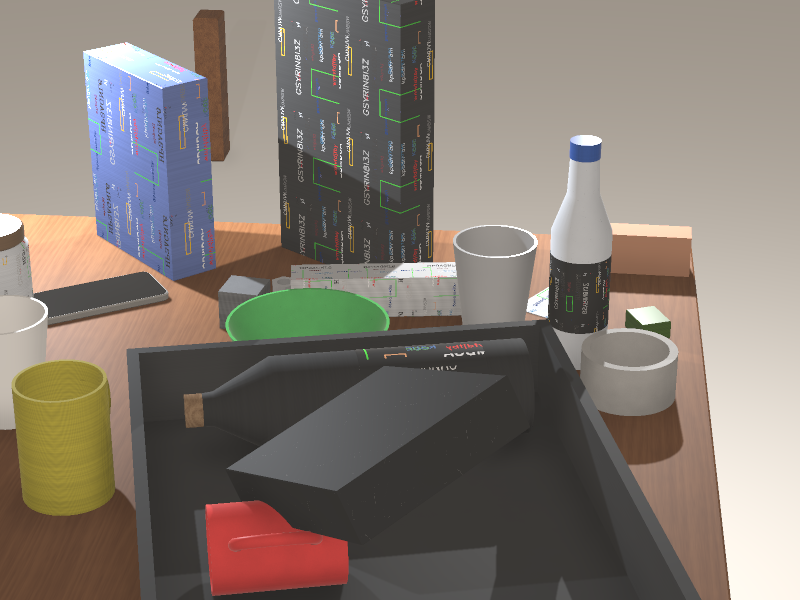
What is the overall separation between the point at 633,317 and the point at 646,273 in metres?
0.156

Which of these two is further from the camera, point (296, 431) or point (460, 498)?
point (460, 498)

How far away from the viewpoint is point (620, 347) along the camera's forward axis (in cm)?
179.8

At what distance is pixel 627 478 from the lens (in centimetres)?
148.2

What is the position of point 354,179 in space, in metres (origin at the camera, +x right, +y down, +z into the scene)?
(-0.049, -0.130, 1.982)

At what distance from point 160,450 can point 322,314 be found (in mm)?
278

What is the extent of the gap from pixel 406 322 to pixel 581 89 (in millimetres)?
3111

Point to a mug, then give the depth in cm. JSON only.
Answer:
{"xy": [64, 436], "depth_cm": 154.1}

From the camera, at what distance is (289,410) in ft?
5.297

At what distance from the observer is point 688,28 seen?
17.912ft

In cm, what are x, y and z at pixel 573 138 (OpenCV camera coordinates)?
(16.6, -15.5, 175.6)

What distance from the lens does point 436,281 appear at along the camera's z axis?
6.293 feet

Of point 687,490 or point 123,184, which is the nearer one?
point 687,490

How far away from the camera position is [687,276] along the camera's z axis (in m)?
2.027

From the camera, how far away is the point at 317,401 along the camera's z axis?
161.8cm

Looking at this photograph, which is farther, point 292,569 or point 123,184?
point 123,184

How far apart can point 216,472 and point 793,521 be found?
1.545m

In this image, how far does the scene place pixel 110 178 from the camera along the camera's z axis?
2.071 meters
